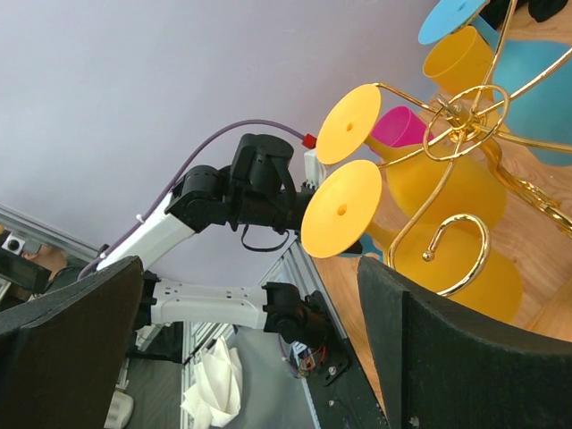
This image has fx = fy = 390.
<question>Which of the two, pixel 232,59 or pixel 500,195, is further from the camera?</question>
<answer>Pixel 232,59, by depth.</answer>
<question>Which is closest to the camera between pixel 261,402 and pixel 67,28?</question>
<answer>Pixel 67,28 sits closer.</answer>
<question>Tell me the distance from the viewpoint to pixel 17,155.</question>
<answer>The camera is 76.3 centimeters from pixel 17,155.</answer>
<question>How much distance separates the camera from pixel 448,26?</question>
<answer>29.9 centimeters from the camera.</answer>
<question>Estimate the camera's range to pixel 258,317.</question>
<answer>About 65.9 centimeters from the camera.</answer>
